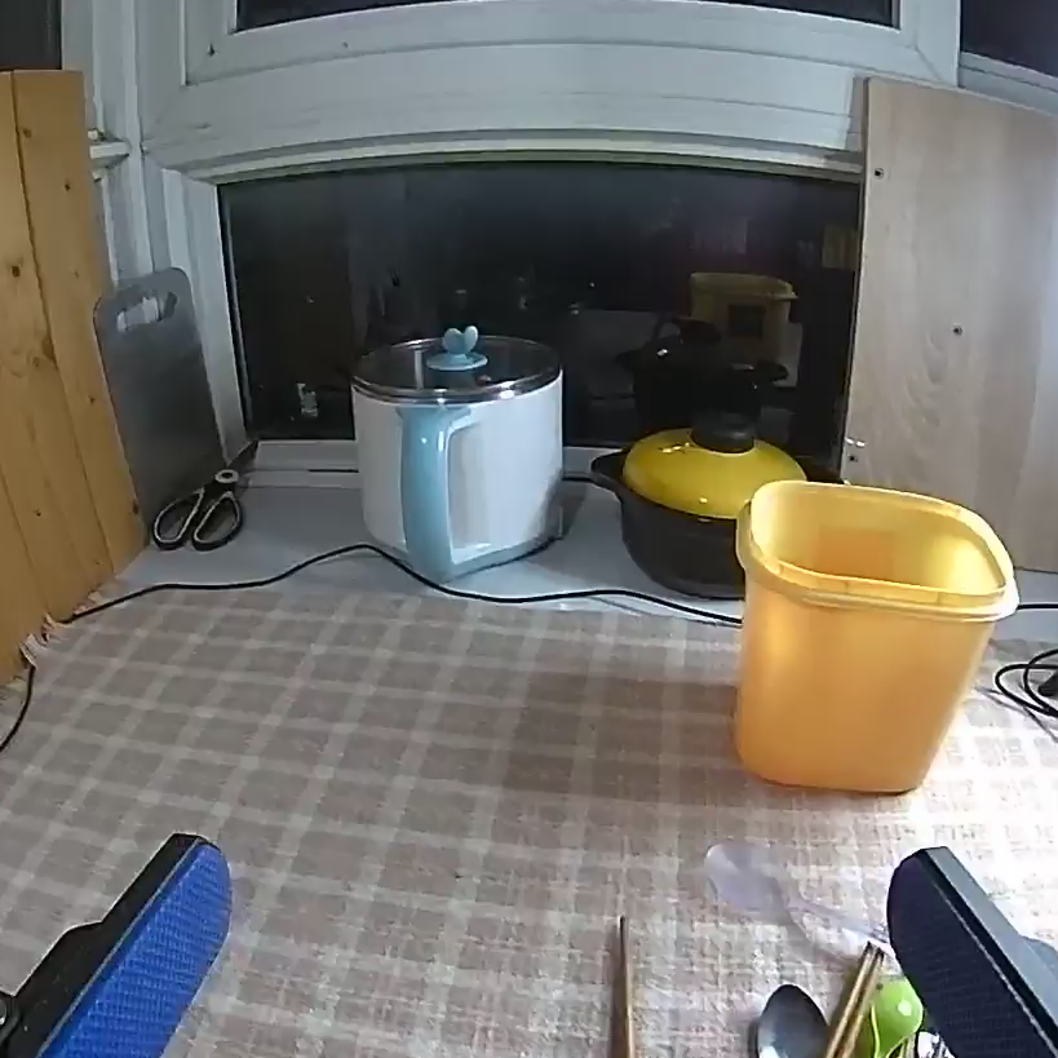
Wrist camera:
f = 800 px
- How about the white kettle at (457, 421), does it exceed 8 centimeters across? Yes or no?
= Yes.
- Distance, the metal spoon at (788, 1039) to the yellow bin at (881, 596) in centimetres? A rough figure will do. Just the number.
= 20
- Need depth of the green plastic spoon at (895, 1010) from the camera. In centimetres, please. A rough figure will do. Just the number.
= 29
